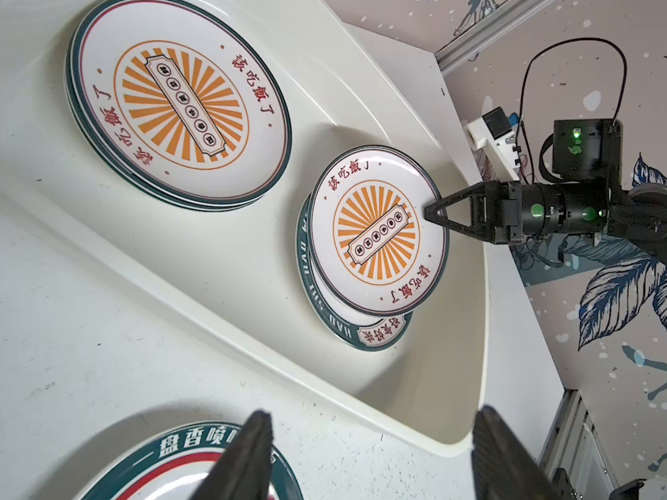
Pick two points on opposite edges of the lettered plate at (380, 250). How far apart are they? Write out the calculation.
Physical size ≈ 17.9 cm
Edge pixels: (379, 146), (379, 316)
Size in pixels = 316 - 146 = 170 px
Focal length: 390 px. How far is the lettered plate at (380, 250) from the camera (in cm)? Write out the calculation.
Distance = focal length × physical size / size in pixels = 390 × 17.9 / 170 = 41.1 cm
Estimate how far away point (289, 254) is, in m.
0.379
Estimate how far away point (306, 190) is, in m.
0.422
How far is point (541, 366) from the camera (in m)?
0.722
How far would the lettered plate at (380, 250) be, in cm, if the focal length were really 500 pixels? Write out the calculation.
Distance = focal length × physical size / size in pixels = 500 × 17.9 / 170 = 52.6 cm
